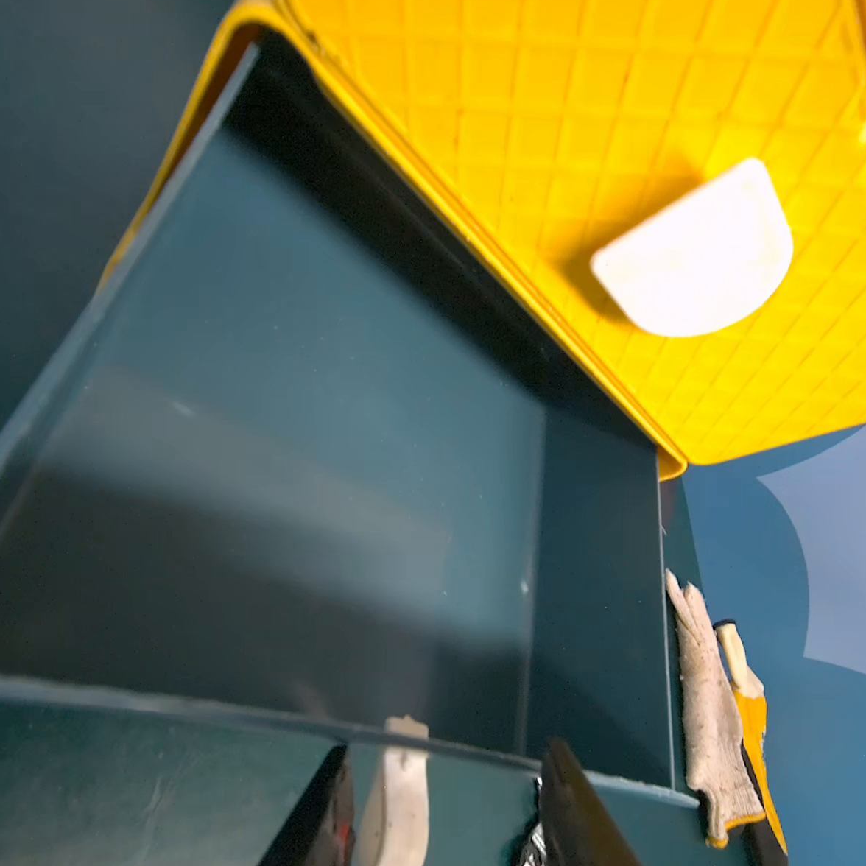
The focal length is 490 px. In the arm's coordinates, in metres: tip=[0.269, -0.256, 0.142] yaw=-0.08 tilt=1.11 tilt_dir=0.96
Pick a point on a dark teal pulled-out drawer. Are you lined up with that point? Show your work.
Dark teal pulled-out drawer: pixel (593, 600)
Going straight down, the gripper lands at: (193, 715)
Offset right in the image: about 0.100 m
Offset up in the image: about 0.036 m
Image right, in the arm's axes = (cos(yaw), sin(yaw)) = (cos(-0.08), sin(-0.08)) = (0.997, -0.080)
Image up, in the arm's axes = (-sin(yaw), cos(yaw)) = (0.080, 0.997)
Move = offset right * image right + offset up * image up = 0.100 * (0.997, -0.080) + 0.036 * (0.080, 0.997) = (0.103, 0.028) m
New position = tip + move = (0.269, -0.256) + (0.103, 0.028) = (0.372, -0.228) m
Length of the move = sqrt(0.103^2 + 0.028^2) = 0.107 m
Lined up (within 0.02 m)? 0.107 >= 0.02, so no
